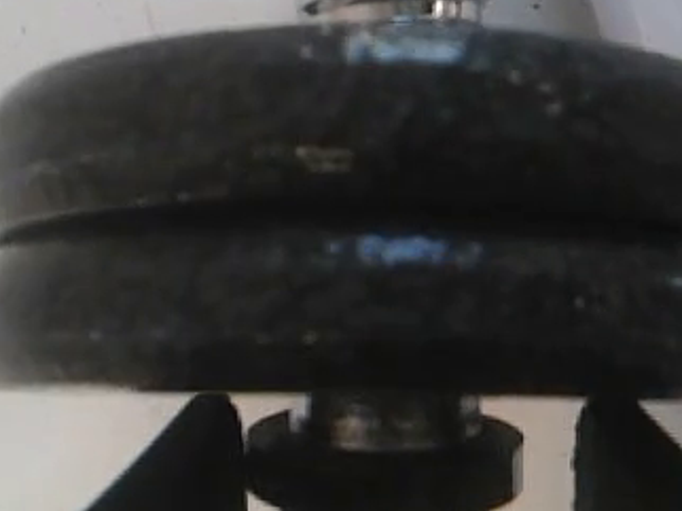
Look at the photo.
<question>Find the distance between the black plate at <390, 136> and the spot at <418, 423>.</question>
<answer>Around 3.6cm</answer>
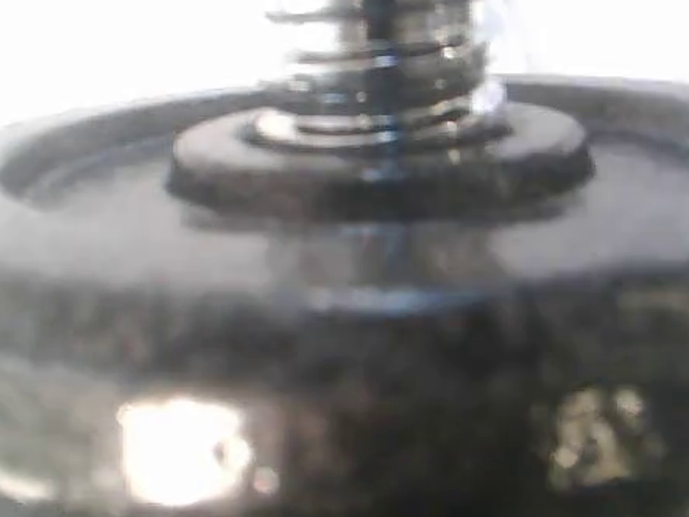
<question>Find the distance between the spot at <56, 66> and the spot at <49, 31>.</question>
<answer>Around 1.0cm</answer>
